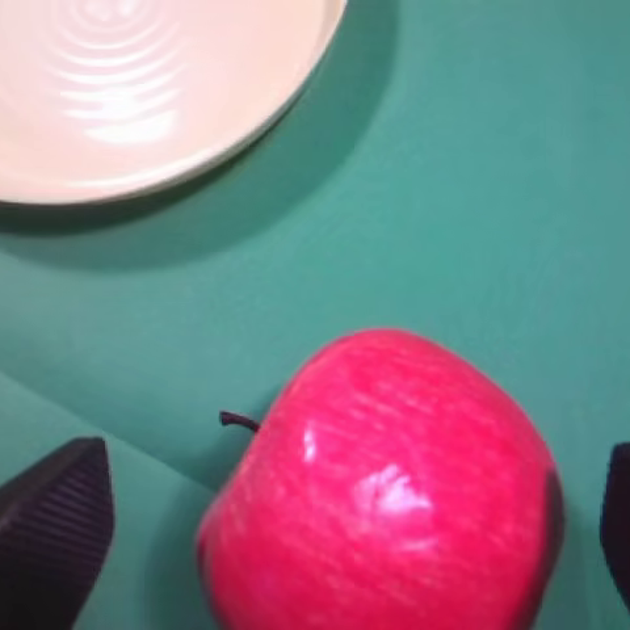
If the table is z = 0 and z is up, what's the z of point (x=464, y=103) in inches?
0.0
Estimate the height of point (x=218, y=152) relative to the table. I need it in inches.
0.7
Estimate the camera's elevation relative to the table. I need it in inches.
7.7
